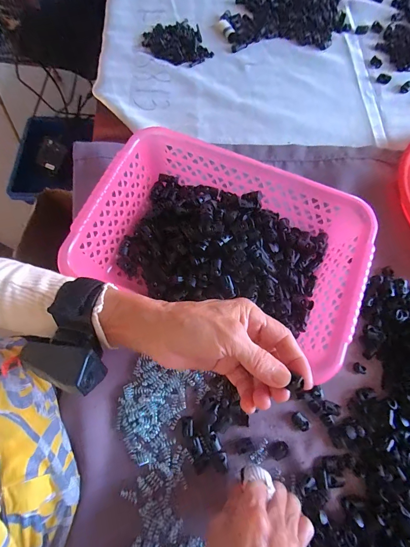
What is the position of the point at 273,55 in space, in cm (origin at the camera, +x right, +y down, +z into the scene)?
(11.9, -38.1, 50.9)

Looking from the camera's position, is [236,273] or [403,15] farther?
[403,15]

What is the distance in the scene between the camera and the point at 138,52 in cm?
50.5

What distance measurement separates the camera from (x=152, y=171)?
0.400 meters

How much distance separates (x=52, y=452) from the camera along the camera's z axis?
0.287m

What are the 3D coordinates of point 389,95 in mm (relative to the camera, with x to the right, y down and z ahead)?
(309, -299, 488)

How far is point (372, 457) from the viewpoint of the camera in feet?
1.026

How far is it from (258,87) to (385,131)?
218mm

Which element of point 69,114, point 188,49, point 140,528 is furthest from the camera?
point 69,114

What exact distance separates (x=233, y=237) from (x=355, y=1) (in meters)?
0.566

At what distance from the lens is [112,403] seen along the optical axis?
33.0cm

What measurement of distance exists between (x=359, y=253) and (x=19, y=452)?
395 millimetres

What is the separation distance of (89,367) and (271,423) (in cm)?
21.6

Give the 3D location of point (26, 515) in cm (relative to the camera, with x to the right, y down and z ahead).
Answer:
(-15.9, 21.4, 25.9)

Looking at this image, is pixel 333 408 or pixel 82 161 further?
pixel 82 161

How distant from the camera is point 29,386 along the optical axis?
0.307 metres

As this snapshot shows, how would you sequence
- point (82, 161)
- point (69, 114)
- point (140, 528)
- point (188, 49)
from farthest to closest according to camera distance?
point (69, 114), point (188, 49), point (82, 161), point (140, 528)

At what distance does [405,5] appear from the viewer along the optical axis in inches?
21.19

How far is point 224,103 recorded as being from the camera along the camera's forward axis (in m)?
0.475

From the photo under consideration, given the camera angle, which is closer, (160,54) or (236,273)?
(236,273)

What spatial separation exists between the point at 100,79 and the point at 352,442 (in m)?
0.631

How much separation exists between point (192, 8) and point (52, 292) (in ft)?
1.977

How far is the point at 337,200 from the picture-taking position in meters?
0.342
